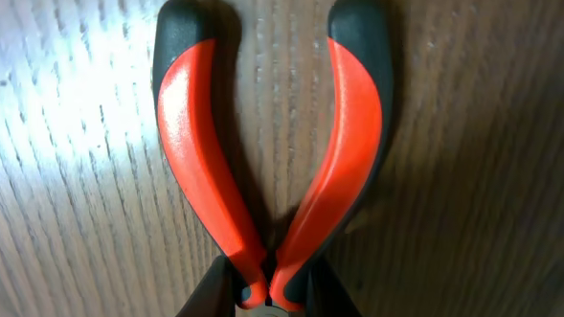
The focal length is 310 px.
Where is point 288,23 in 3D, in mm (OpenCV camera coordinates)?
(1, -30, 70)

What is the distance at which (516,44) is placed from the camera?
68 mm

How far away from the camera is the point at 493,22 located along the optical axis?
67mm

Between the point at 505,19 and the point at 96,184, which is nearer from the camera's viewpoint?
the point at 505,19

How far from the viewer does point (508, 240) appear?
0.088m

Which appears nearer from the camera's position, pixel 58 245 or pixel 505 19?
pixel 505 19

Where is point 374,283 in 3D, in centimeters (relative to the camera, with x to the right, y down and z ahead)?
(2.9, 3.9, 9.8)

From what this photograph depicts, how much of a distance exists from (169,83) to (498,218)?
92 millimetres

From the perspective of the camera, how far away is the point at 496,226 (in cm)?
8.6

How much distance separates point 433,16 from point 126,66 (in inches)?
2.85

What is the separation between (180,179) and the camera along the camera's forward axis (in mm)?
78

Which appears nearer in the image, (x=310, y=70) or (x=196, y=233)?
(x=310, y=70)

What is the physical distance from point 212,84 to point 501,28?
66 mm

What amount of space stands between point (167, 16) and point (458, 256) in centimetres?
10.0

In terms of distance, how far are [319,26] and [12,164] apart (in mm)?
99

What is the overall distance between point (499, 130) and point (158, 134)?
0.087 meters

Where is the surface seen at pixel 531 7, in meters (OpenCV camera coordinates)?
(0.051, -0.031, 0.065)

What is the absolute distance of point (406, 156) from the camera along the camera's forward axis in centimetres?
8.0

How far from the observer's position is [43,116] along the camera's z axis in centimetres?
8.5

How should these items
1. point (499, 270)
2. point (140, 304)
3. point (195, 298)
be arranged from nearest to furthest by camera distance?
point (195, 298) → point (499, 270) → point (140, 304)

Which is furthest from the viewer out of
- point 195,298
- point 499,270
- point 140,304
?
point 140,304

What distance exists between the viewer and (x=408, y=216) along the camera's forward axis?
87mm

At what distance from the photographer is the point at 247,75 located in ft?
0.248
